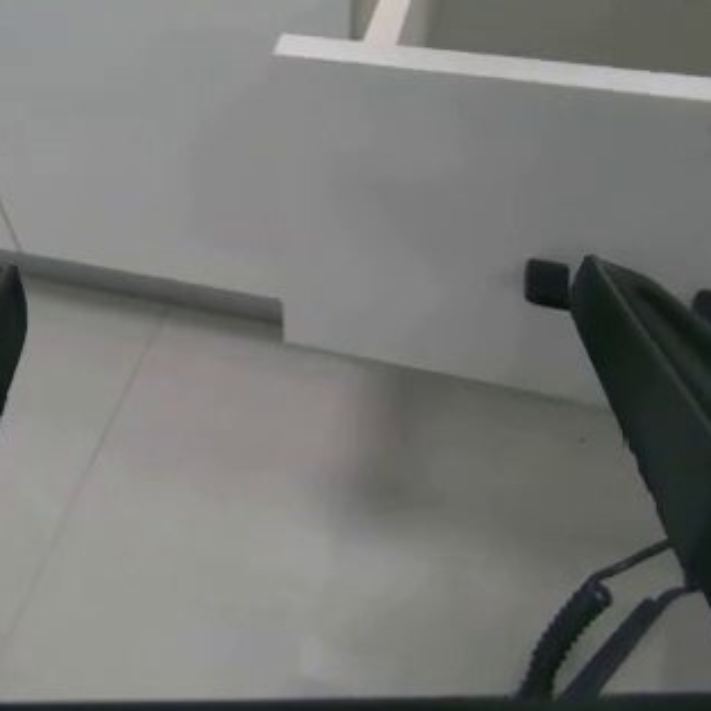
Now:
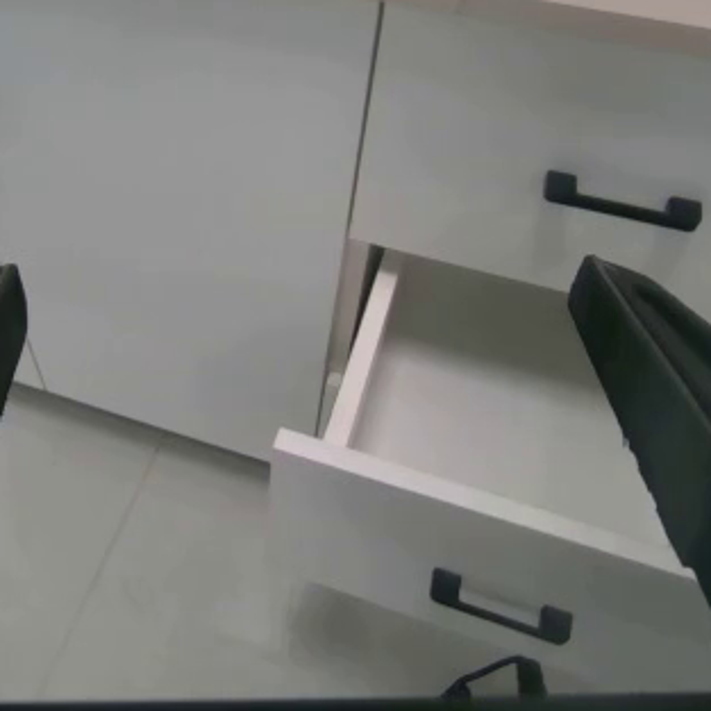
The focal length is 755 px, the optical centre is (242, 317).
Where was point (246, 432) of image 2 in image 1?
[258, 261]
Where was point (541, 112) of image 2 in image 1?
out of view
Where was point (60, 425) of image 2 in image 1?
[45, 308]
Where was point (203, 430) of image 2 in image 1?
[207, 270]
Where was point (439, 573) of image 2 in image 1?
[532, 260]
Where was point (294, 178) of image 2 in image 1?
out of view
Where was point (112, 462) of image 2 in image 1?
[108, 340]
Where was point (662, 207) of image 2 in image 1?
out of view
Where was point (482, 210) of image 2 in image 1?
out of view
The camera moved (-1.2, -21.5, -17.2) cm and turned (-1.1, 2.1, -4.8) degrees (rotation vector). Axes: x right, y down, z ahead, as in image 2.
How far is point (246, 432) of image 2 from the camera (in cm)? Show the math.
Same point in image 1: (258, 261)
Lens distortion: small
Corrected for the turn = (258, 261) rotated by (1.1, -2.1, 4.8) degrees = (236, 247)
Shift in y = 247 − 432 = -185 px
Pixels from centre = 247 − 317 = -70 px
Depth = (focal length × move down − pixels from centre × move ahead) / shift = (755 × (-21.5) − (-70) × (-17.2)) / (-185) = (-16232.5 − 1204) / (-185) = -17436.5 / (-185) = 94.3 cm
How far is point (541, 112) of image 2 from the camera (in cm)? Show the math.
Same point in image 1: out of view, so can't triangulate
Depth ≈ 49.6 cm
